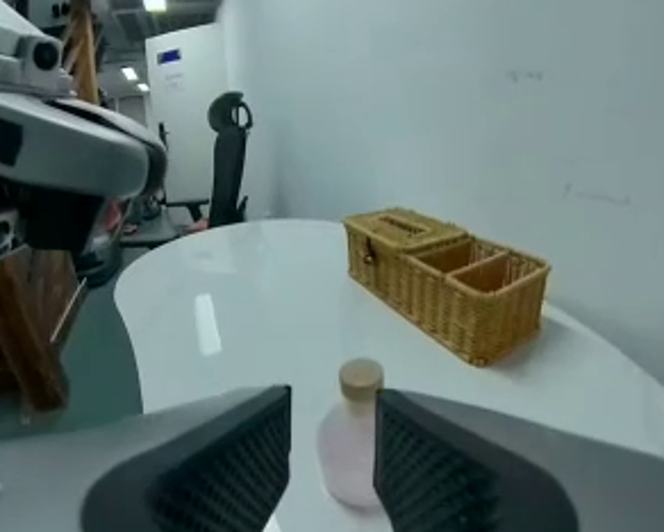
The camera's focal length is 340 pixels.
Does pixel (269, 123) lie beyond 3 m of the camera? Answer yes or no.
No

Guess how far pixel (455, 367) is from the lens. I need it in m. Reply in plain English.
0.39 m, roughly.

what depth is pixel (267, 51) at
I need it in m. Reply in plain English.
Around 1.56 m.

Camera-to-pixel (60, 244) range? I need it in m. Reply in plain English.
Pixel (60, 244) sits about 0.17 m away.

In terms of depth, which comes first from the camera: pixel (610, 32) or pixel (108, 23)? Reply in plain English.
Pixel (610, 32) is in front.

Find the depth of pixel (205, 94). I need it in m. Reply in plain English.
About 3.05 m.

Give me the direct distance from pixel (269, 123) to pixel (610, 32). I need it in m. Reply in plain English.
About 1.71 m, straight-line.

